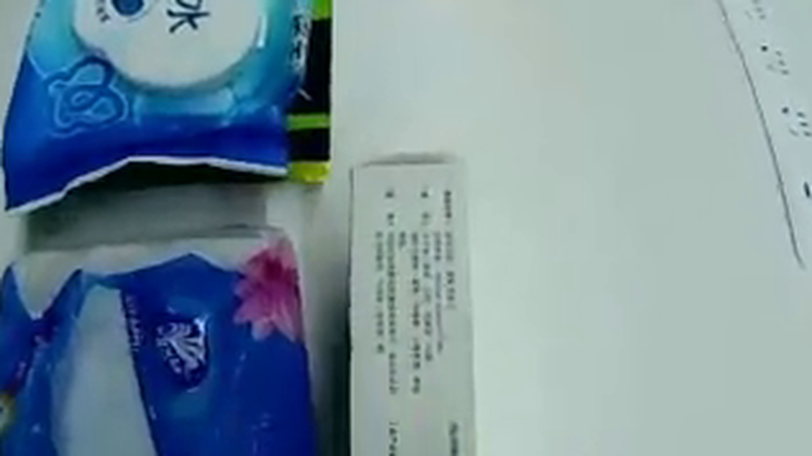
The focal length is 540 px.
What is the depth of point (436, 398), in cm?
11.7
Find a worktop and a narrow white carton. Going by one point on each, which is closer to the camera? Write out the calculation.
Worktop: at (618, 293), depth ≈ 19.7 cm
Narrow white carton: at (413, 395), depth ≈ 11.7 cm
Compare the depths: 11.7 < 19.7
Closer to the camera: narrow white carton
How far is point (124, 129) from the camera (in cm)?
14.6
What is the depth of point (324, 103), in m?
0.193
